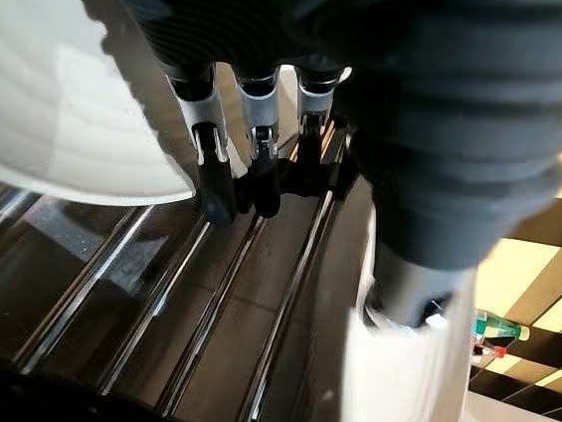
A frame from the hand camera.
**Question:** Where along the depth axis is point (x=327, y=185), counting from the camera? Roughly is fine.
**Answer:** Around 18 centimeters.

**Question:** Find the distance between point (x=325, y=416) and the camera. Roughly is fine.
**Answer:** I'd say 13 centimeters.

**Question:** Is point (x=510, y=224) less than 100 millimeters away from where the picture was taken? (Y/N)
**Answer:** Y

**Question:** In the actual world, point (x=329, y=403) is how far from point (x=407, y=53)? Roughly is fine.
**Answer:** approx 13 centimeters

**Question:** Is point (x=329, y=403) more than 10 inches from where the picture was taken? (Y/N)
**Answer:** N

